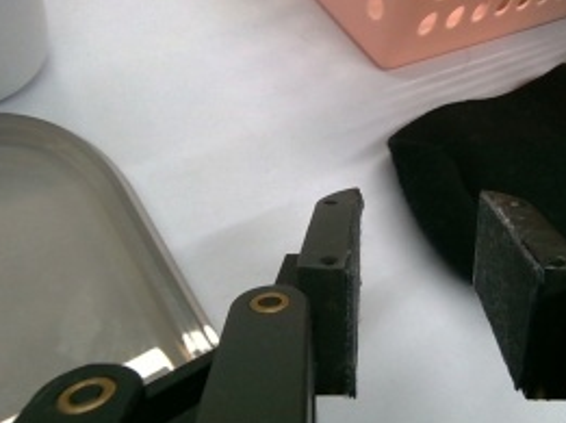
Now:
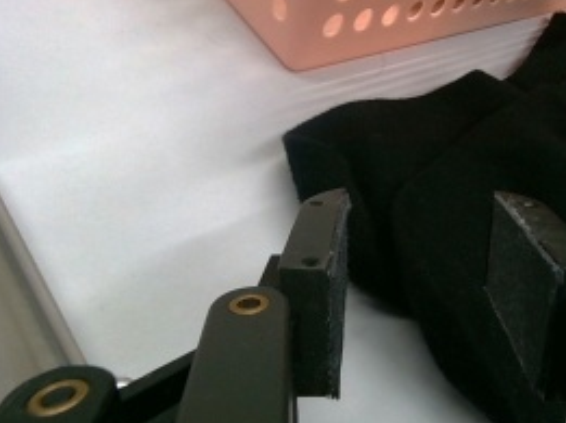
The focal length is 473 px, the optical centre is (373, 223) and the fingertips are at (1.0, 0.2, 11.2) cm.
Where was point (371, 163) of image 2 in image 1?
[471, 163]
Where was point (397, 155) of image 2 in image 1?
[494, 154]
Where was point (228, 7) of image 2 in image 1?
[317, 6]
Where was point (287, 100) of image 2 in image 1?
[382, 99]
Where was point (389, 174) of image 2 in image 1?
[491, 173]
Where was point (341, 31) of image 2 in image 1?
[433, 29]
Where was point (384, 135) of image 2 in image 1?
[482, 135]
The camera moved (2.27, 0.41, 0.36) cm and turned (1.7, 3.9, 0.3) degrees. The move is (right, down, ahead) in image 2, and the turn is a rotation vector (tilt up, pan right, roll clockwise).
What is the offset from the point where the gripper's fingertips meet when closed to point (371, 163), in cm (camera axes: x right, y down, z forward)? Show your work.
In image 1: (471, 163)
Lens distortion: small
Without the rotation = (471, 163) rotated by (-1.7, -3.9, -0.3) degrees = (437, 177)
Parallax in x = 437 - 371 = 66 px
Pixels from centre = 437 - 373 = 64 px
Depth = (focal length * move right - pixels from centre * move ahead) / parallax = (473 * 2.27 - 64 * 0.36) / 66 = (1073.71 - 23.04) / 66 = 1050.67 / 66 = 15.9 cm
Right of the camera = (x - centre x) * depth / focal length = (371 - 373) * 15.9 / 473 = -0.1 cm
Down from the camera = (y - centre y) * depth / focal length = (163 - 223) * 15.9 / 473 = -2.0 cm
Offset = (right, down, depth) - fingertips = (-0.1, -2.0, 15.9) - (1.0, 0.2, 11.2) = (-1.1, -2.2, 4.7) cm
Would the fingertips close on that exact spot? no
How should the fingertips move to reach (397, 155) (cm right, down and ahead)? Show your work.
In image 1: (494, 154)
Lens distortion: small
Without the rotation = (494, 154) rotated by (-1.7, -3.9, -0.3) degrees = (460, 169)
Parallax in x = 460 - 397 = 63 px
Pixels from centre = 460 - 373 = 87 px
Depth = (focal length * move right - pixels from centre * move ahead) / parallax = (473 * 2.27 - 87 * 0.36) / 63 = (1073.71 - 31.32) / 63 = 1042.39 / 63 = 16.5 cm
Right of the camera = (x - centre x) * depth / focal length = (397 - 373) * 16.5 / 473 = 0.8 cm
Down from the camera = (y - centre y) * depth / focal length = (155 - 223) * 16.5 / 473 = -2.4 cm
Offset = (right, down, depth) - fingertips = (0.8, -2.4, 16.5) - (1.0, 0.2, 11.2) = (-0.2, -2.6, 5.3) cm
Would the fingertips close on that exact spot? no
